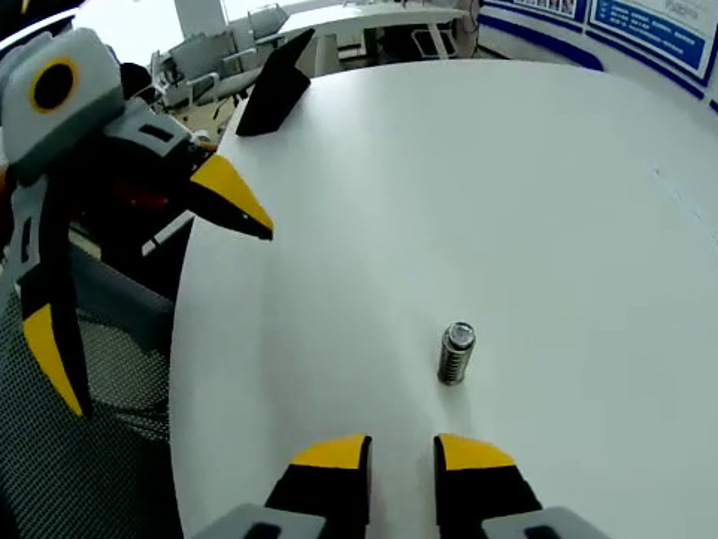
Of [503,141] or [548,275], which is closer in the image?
[548,275]

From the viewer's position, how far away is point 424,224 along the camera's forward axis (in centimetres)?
26.0

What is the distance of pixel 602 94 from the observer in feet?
1.461

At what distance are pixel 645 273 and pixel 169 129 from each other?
1.201 ft

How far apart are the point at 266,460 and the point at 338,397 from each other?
0.207 feet

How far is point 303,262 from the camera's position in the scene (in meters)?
0.257

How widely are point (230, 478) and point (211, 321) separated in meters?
0.124

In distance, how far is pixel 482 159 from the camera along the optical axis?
1.021 feet

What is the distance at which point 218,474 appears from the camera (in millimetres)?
160

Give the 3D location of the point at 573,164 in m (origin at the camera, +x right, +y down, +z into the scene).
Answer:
(0.246, -0.128, 0.291)

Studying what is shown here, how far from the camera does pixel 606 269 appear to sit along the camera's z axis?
20.3cm

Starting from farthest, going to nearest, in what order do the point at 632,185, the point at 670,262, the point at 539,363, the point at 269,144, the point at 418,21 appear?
the point at 418,21
the point at 269,144
the point at 632,185
the point at 670,262
the point at 539,363

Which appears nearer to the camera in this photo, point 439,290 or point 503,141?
point 439,290

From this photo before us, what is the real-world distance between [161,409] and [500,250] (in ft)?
1.496

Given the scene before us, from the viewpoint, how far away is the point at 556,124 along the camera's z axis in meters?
0.355

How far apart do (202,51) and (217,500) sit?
290.0 cm

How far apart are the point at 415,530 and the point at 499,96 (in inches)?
21.93

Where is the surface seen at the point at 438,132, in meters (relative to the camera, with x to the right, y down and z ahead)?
(0.093, -0.173, 0.357)

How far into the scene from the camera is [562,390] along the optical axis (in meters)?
0.157

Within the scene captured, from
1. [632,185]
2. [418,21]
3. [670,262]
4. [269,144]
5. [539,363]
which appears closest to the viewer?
[539,363]

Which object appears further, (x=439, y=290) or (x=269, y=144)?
(x=269, y=144)

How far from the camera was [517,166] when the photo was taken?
29.8 centimetres

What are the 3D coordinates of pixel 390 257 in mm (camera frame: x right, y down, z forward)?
(24, -9, 244)
